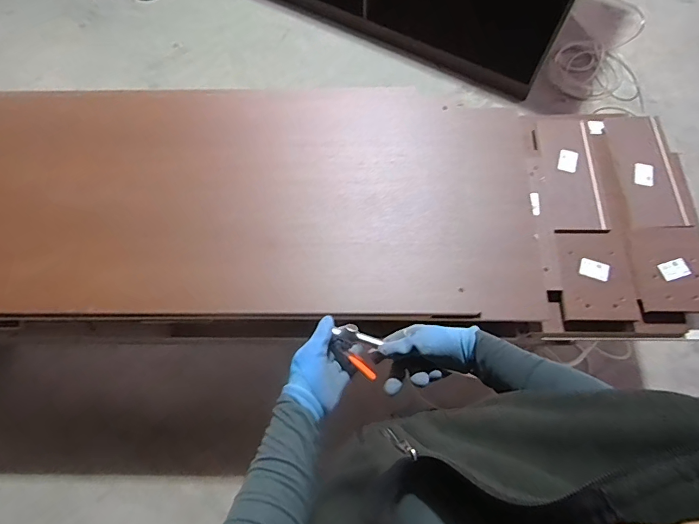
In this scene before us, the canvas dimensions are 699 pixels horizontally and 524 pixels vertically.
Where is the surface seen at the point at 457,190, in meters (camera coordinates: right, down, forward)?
(0.261, -0.173, 1.050)

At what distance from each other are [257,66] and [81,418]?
161.8 cm

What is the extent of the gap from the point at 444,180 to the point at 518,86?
1.228m

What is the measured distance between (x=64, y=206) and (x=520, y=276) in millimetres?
1107

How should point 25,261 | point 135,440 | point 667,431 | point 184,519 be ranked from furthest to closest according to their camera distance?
1. point 135,440
2. point 184,519
3. point 25,261
4. point 667,431

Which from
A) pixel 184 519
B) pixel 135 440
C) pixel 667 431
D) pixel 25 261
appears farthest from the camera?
pixel 135 440

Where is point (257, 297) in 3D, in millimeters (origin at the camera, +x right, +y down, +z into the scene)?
(-221, 85, 1047)

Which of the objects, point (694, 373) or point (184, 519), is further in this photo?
point (694, 373)

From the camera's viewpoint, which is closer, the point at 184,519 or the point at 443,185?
the point at 443,185

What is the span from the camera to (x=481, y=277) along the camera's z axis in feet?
3.344

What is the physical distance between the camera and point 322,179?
1.035m

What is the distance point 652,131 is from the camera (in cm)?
115.4

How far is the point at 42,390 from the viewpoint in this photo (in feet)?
5.175

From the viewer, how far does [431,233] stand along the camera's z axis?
102.1 centimetres

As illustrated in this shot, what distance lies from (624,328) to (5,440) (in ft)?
6.443

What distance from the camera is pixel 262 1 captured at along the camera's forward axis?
7.430 feet

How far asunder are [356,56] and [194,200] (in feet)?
4.396

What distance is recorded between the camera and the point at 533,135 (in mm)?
1170

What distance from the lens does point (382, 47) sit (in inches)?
83.65

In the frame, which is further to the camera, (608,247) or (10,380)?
(10,380)

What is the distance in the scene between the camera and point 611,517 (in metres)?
0.203

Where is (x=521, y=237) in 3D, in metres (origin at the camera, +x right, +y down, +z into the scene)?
(0.413, -0.060, 1.048)

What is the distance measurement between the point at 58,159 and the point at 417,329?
1003mm
